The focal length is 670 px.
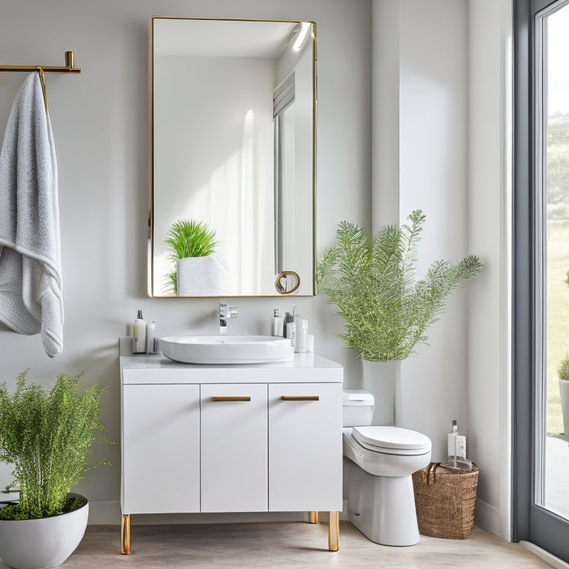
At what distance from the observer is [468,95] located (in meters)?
3.02

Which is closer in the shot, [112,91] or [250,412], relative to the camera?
[250,412]

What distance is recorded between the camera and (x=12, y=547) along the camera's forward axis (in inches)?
92.7

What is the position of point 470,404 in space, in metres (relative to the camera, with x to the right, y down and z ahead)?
(0.83, 0.53, 2.98)

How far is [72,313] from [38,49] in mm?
1177

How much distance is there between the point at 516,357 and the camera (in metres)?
2.68

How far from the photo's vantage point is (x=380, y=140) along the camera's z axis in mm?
3113

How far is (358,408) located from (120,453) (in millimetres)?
1079

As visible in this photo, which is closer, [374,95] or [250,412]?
[250,412]

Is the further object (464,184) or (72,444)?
(464,184)

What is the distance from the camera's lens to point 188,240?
9.80ft

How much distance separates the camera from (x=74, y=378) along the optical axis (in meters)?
2.80

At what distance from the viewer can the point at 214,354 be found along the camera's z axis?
98.4 inches

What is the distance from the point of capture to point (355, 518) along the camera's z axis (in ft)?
9.38

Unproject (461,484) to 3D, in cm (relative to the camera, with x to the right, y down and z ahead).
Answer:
(72, 81, 271)

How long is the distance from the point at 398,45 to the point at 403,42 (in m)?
0.03

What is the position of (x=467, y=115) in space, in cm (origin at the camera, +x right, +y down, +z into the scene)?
(83, -76, 302)

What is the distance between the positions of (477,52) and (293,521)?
2237 mm

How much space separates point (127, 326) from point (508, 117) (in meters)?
1.85

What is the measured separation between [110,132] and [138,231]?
456mm

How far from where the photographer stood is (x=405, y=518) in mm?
2643
